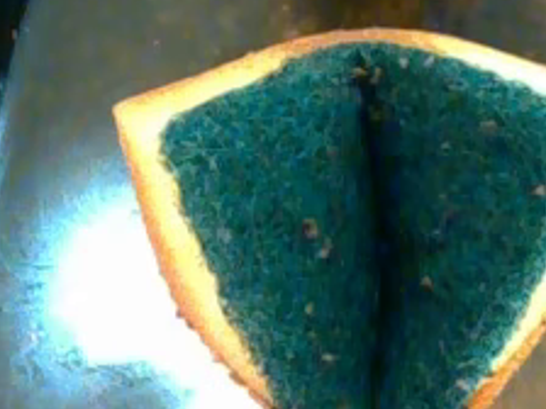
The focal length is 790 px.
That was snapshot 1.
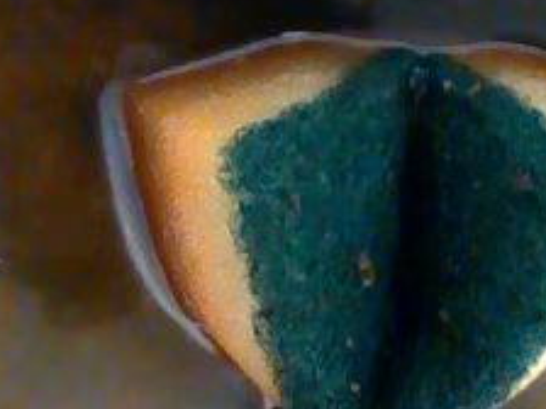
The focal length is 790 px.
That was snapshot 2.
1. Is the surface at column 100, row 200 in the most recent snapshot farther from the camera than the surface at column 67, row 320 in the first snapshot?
Nope
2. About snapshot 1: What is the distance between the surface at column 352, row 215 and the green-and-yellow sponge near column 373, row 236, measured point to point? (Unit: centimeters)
About 0.3 cm
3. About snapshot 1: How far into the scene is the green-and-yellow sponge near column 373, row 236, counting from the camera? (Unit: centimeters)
About 7.8 cm
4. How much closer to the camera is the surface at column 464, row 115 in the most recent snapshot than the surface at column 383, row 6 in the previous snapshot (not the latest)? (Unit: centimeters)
11.0 cm
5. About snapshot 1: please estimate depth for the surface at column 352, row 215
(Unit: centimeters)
About 7.7 cm
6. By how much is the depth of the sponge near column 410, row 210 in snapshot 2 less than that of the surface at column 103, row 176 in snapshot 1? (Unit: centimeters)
12.2 cm
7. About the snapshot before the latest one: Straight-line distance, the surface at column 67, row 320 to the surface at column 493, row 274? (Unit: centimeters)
About 15.6 cm
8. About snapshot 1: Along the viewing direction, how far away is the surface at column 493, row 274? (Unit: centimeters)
About 7.3 cm
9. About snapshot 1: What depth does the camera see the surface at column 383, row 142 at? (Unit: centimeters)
About 7.9 cm
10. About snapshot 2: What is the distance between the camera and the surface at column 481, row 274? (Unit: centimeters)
About 7.1 cm
